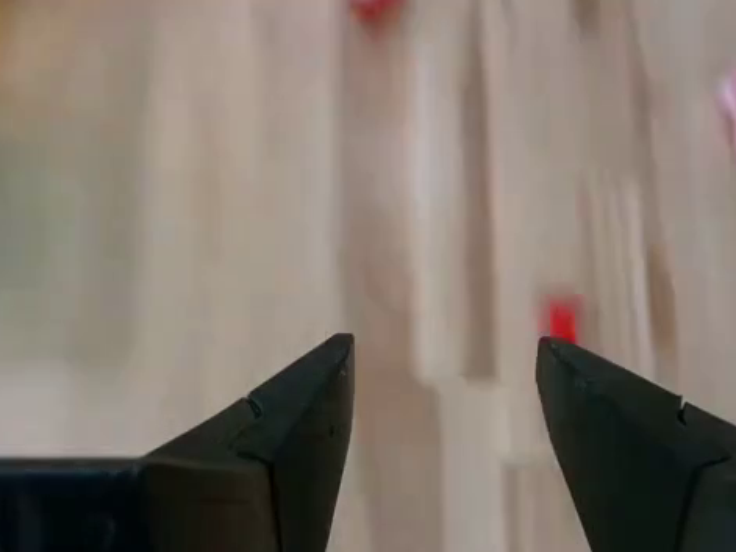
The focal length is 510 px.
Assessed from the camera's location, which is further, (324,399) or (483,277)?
(483,277)

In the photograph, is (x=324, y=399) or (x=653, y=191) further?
(x=653, y=191)

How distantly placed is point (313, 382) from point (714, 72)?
1.140 ft

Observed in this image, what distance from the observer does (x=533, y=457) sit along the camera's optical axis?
0.858 feet

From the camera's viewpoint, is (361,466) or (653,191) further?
(653,191)

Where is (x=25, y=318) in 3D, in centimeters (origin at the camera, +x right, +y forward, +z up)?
(-17.2, 26.6, -2.1)

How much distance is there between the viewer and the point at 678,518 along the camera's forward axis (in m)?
0.058

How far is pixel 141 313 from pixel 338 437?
210 millimetres

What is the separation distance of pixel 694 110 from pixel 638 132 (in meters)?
0.041

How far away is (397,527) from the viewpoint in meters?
0.254

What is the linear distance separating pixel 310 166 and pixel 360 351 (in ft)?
0.345

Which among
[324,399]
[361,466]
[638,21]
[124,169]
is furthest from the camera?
[638,21]

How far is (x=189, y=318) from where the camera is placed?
0.268 metres

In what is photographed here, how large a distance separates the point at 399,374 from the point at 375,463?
47 millimetres

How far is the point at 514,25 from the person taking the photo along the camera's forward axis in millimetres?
302

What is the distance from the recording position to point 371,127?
28.9 cm

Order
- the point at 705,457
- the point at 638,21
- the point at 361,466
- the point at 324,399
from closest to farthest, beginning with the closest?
the point at 705,457
the point at 324,399
the point at 361,466
the point at 638,21

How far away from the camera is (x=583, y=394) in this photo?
0.081 metres

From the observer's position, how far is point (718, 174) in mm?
290

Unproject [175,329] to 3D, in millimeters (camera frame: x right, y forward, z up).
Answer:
(-98, 267, -27)

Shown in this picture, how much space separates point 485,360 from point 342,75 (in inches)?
7.08

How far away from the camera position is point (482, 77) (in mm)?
296

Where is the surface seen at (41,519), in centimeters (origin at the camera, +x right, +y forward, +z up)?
(-2.3, 3.7, -1.7)
